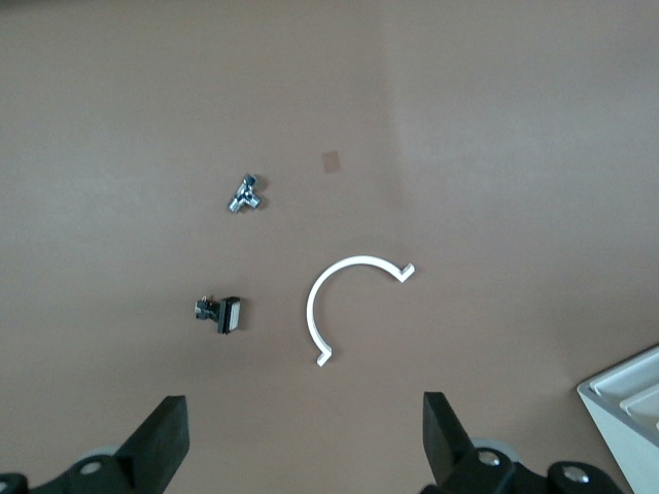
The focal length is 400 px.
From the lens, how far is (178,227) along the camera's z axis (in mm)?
592

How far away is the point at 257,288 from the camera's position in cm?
59.6

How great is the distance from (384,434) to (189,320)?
0.34 m

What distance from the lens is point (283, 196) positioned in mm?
583

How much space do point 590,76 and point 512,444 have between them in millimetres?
547

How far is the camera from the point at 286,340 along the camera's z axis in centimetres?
60.1

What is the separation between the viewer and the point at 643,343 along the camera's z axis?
581mm

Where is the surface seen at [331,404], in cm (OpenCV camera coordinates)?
(-0.3, 23.4, 60.6)

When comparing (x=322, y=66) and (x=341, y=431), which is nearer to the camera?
(x=322, y=66)

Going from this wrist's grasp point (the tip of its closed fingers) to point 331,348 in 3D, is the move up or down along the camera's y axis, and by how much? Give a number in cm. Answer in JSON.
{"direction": "down", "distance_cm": 8.3}

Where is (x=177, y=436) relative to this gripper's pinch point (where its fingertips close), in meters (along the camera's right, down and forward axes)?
(-0.045, 0.004, -0.023)

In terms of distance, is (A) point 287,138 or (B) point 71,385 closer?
(A) point 287,138

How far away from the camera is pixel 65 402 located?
0.62 m

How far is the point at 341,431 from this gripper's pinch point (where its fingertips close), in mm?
494

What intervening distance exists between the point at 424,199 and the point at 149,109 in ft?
1.38

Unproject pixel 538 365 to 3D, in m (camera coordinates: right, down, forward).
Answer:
(0.306, 0.170, 0.590)

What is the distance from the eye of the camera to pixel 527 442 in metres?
0.60

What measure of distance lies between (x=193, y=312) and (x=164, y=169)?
0.22 metres

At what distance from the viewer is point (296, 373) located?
1.982 ft

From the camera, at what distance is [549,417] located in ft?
1.96

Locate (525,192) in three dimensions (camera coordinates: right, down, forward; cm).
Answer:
(27.7, -8.4, 57.0)

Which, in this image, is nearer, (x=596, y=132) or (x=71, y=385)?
(x=596, y=132)

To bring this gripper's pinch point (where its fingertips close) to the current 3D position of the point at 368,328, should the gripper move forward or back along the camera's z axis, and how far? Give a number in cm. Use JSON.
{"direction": "forward", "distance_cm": 43.0}

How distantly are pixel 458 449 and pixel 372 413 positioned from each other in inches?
20.76

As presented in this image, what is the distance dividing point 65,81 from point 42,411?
507 mm
